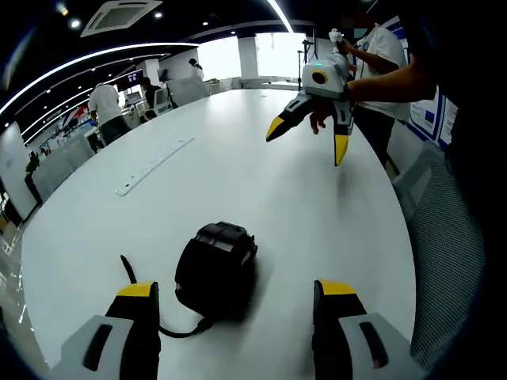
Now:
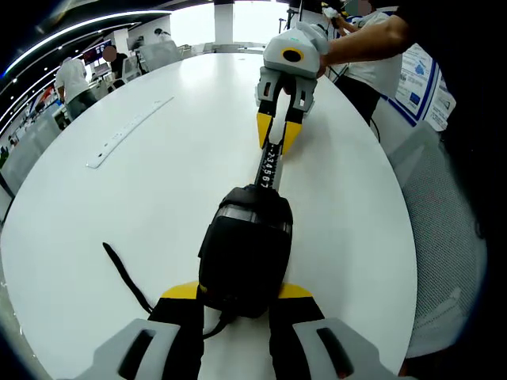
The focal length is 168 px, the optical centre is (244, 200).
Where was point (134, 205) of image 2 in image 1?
[151, 229]
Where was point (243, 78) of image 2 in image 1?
[262, 117]
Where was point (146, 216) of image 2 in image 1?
[159, 239]
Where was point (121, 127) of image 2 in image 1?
[149, 160]
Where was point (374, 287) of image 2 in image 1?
hidden
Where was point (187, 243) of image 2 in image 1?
hidden
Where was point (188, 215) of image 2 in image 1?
hidden
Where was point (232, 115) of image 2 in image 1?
[244, 157]
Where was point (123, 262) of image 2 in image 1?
[135, 271]
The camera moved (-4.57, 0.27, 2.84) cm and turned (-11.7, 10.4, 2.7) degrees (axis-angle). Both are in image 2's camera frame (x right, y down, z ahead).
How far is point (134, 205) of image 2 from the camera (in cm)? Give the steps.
Match in image 1: (151, 229)
Lens distortion: too large to triangulate
Depth by eye ≈ 18.0 cm
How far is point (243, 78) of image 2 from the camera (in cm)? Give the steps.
Match in image 1: (262, 117)
Lens distortion: too large to triangulate
Depth by eye ≈ 48.9 cm
